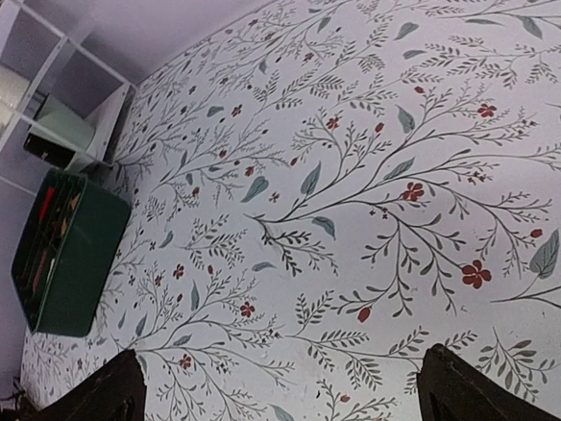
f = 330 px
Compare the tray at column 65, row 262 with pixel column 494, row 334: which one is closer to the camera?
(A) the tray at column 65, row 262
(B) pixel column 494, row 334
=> (B)
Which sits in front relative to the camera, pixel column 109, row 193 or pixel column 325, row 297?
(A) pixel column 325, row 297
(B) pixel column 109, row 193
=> (A)
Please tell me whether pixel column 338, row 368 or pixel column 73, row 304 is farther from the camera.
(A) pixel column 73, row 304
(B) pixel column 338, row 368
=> (A)
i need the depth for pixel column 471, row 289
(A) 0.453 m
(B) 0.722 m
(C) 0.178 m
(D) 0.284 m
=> (C)
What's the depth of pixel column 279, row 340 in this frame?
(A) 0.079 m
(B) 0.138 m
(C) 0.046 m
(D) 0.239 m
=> (D)
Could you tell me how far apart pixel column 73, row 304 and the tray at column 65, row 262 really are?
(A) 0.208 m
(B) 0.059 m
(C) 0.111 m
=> (B)
